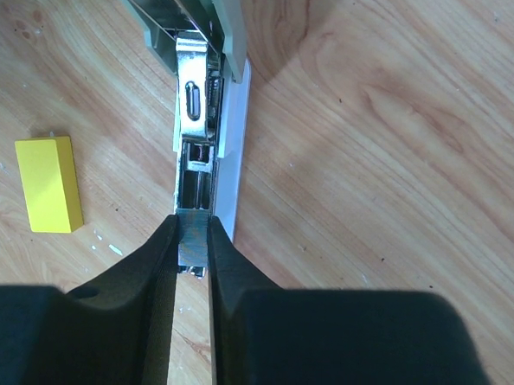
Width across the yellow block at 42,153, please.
Roughly 2.8cm.
